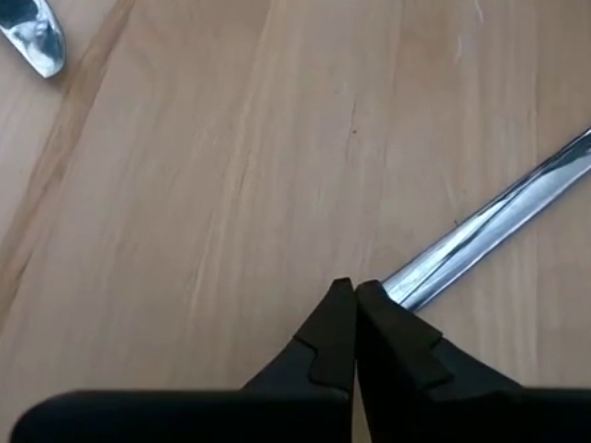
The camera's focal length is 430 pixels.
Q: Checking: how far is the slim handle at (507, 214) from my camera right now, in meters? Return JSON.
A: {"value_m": 0.113}
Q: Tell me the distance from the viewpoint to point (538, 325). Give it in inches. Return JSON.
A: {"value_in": 4.2}
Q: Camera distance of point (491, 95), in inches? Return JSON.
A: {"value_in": 5.0}
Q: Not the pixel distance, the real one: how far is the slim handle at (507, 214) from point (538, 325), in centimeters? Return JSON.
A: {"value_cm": 3.0}
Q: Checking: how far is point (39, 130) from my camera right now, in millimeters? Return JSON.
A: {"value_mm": 130}
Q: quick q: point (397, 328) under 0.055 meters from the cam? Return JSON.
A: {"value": false}
